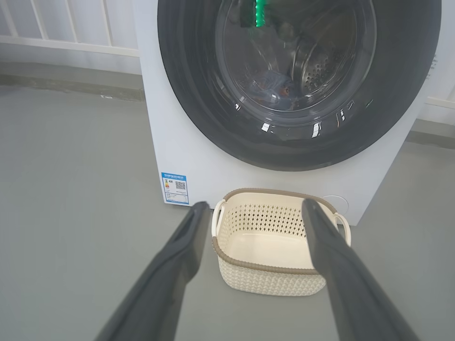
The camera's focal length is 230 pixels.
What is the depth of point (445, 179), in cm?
102.0
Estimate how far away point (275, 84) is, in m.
0.493
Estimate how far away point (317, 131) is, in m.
0.488
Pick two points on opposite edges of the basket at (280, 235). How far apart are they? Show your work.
True size: about 23.9 cm
Edge pixels: (274, 295), (285, 191)
Size in pixels = sqrt((285 - 274)^2 + (295 - 191)^2) = 105 px
